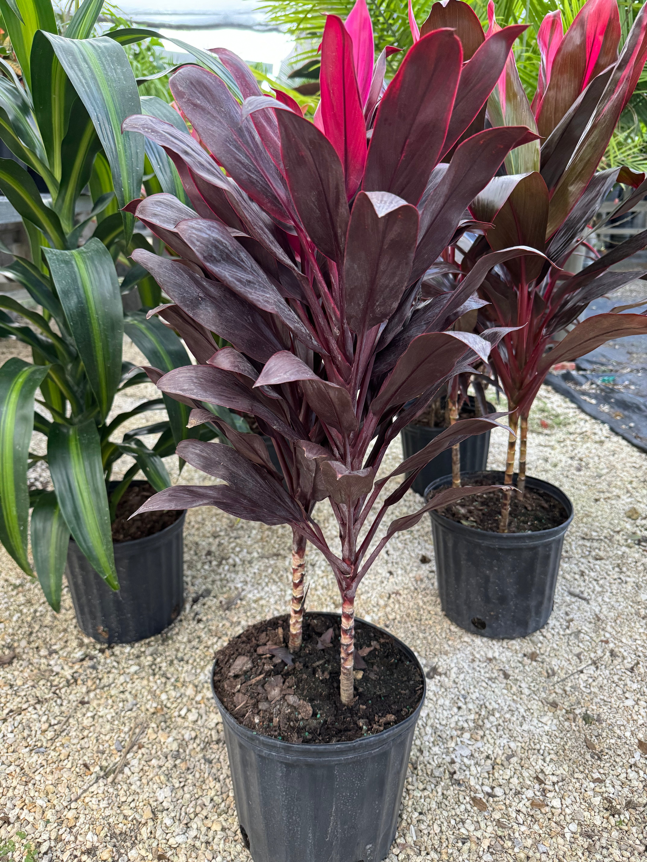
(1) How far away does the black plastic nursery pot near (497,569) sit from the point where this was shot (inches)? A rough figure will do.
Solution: Depth: 59 in.
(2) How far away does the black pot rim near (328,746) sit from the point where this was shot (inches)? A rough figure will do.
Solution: Depth: 37 in.
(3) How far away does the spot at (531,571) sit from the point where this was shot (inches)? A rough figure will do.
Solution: Depth: 59 in.
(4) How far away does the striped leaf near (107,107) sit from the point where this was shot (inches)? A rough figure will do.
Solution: Depth: 40 in.
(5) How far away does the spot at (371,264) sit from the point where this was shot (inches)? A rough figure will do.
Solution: Depth: 30 in.
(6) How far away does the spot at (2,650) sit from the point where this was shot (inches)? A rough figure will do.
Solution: Depth: 59 in.
